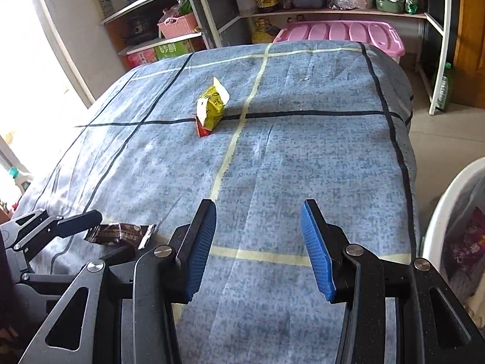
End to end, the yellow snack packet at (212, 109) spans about 5.6 centimeters.
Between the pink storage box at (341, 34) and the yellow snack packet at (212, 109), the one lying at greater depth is the pink storage box.
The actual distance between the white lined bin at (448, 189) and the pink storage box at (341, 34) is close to 88.9 centimeters.
